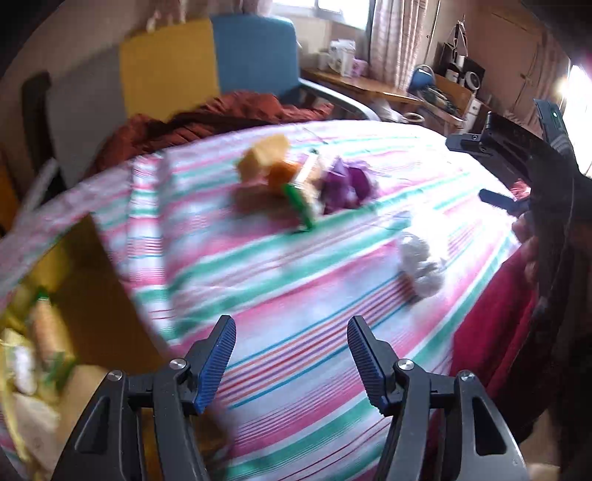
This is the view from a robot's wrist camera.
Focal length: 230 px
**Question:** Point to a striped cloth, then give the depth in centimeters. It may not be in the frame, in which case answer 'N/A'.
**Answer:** <296, 296>, 20.3 cm

